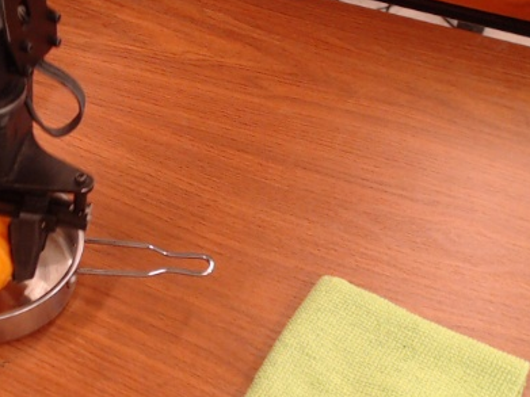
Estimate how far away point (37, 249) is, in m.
0.393
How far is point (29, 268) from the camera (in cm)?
40.5
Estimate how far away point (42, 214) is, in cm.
38.0
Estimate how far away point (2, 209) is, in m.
0.392
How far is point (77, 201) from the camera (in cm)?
38.3
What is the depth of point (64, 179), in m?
0.377
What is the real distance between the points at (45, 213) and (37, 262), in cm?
3.3
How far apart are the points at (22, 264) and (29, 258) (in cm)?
0.7
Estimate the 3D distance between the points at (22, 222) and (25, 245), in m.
0.016
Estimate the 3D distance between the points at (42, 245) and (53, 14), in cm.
11.2
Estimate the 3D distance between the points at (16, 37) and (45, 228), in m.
0.103
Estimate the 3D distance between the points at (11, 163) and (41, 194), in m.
0.022
